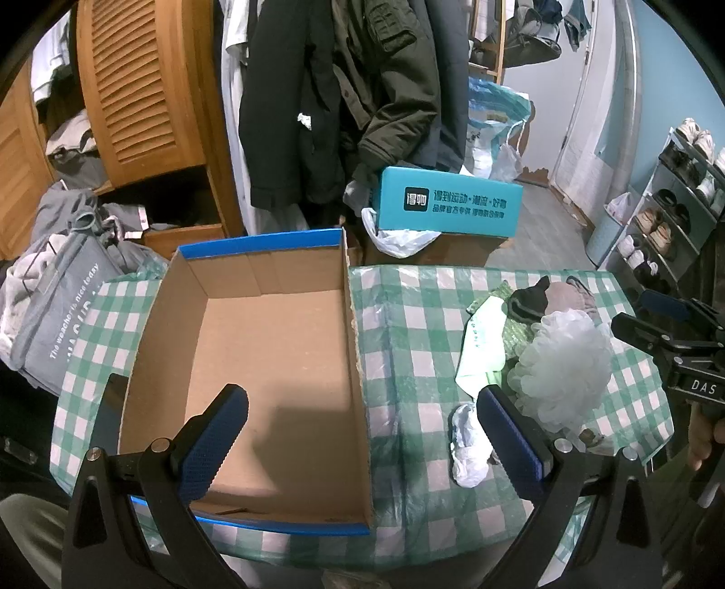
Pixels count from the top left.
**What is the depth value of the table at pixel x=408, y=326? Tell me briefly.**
Around 14.2 inches.

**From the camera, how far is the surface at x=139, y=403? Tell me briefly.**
Close to 7.9 inches.

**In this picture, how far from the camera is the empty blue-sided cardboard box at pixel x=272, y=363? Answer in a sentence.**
Its depth is about 13.1 inches.

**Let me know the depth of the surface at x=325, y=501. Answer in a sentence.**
The depth is 9.2 inches.

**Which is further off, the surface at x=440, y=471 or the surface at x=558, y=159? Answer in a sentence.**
The farther one is the surface at x=558, y=159.

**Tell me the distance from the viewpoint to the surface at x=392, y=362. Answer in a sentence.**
It's about 12.8 inches away.

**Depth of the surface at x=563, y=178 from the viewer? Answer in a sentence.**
I'd estimate 54.1 inches.

